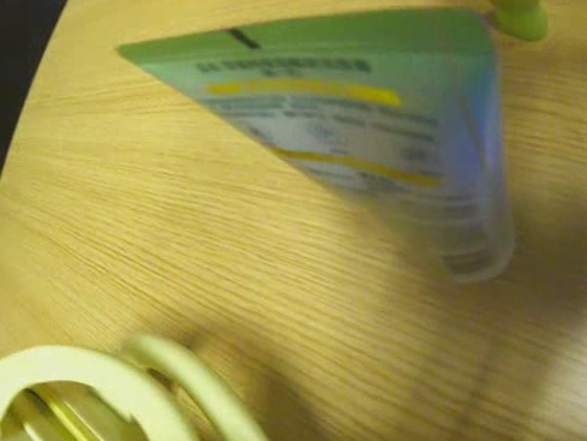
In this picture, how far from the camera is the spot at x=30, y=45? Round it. 48 centimeters.
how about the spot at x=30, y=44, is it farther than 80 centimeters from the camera No.
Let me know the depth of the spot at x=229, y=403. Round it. 15 centimeters.
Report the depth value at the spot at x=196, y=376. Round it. 15 centimeters.
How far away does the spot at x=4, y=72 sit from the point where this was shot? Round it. 46 centimeters.
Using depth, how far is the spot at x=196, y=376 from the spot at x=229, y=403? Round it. 2 centimeters.
